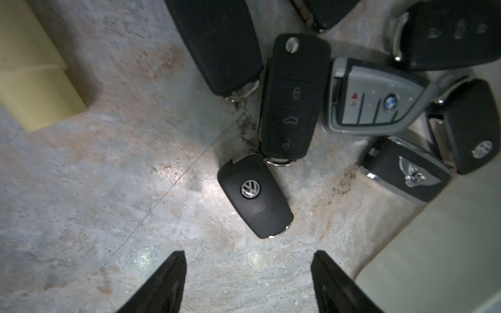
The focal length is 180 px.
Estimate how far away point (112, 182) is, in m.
0.119
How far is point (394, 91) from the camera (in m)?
0.107
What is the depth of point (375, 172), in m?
0.125
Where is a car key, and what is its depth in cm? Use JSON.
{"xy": [214, 26], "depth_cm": 8.2}
